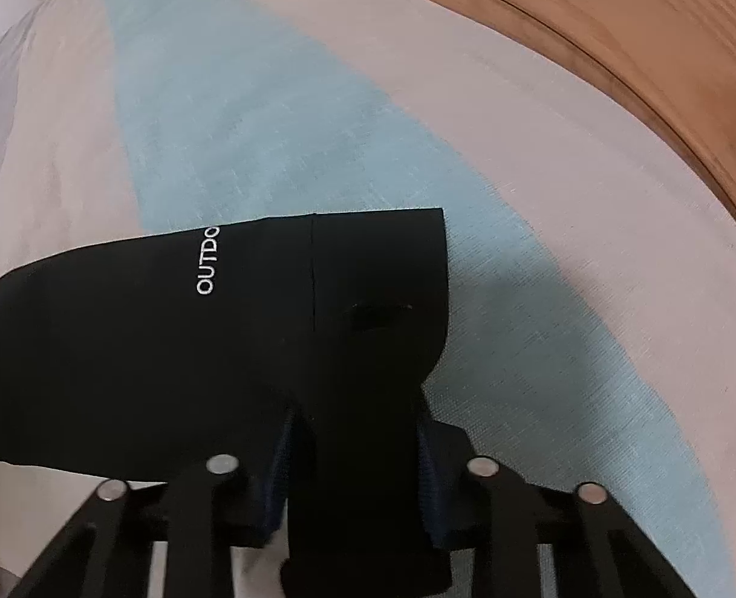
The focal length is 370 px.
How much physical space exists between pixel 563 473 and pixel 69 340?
19.4 cm

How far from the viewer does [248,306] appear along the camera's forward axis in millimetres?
120

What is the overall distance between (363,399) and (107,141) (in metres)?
0.227

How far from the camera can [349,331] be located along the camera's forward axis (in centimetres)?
11.3

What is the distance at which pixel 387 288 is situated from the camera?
118mm

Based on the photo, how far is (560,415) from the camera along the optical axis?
0.349 ft

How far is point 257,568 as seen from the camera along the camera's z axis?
0.092 m

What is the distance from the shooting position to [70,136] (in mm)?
190

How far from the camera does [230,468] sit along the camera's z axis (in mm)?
71

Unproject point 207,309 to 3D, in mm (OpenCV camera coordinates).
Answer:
(-55, 3, 120)

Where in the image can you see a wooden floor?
[649,31]

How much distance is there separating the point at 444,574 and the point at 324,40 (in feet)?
0.911

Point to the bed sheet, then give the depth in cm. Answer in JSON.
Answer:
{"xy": [256, 92], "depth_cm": 18.5}

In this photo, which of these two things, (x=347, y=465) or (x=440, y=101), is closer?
(x=347, y=465)

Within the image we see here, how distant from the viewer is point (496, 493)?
6.7cm

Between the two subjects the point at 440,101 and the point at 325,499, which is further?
the point at 440,101

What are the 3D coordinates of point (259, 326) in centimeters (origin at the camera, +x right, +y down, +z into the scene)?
(-3.5, 0.9, 11.7)

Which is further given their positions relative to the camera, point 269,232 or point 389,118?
point 389,118

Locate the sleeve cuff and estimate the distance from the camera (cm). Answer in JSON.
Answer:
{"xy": [377, 334], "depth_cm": 11.3}
